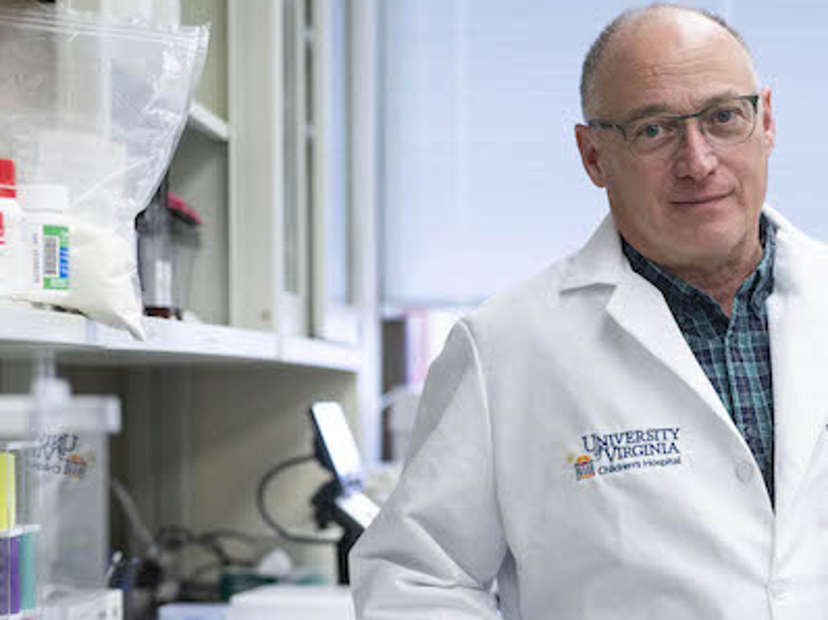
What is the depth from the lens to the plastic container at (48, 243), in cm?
146.2
